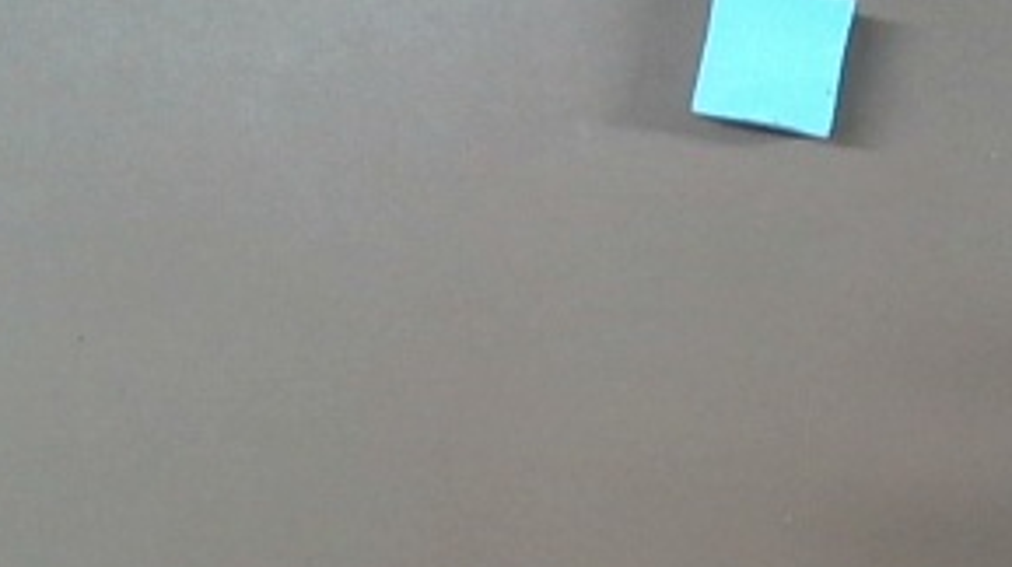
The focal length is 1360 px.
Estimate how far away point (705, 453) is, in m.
0.656
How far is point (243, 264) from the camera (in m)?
0.649
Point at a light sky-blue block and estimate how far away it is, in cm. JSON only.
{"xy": [772, 68], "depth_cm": 57.0}
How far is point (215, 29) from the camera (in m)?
0.634
